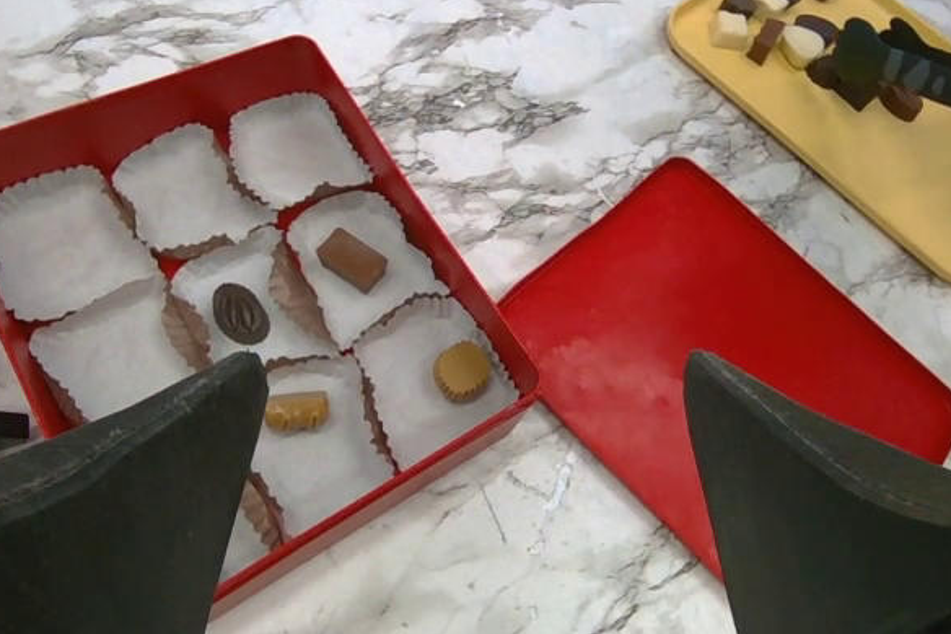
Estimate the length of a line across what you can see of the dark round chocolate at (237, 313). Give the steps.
Physical size ≈ 3.7 cm
Edges: (219, 286), (257, 342)
Size in the image = √((257 − 219)² + (342 − 286)²) = 68 px
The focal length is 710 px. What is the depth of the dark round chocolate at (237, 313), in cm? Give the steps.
Depth = focal length × physical size ÷ size in the image = 710 × 3.7 ÷ 68 = 38.6 cm
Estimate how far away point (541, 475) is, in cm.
37.7
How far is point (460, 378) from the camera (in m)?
0.371
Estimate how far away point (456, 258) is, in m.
0.359
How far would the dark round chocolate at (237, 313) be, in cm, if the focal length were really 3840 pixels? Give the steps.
Depth = focal length × physical size ÷ size in the image = 3840 × 3.7 ÷ 68 = 208.9 cm
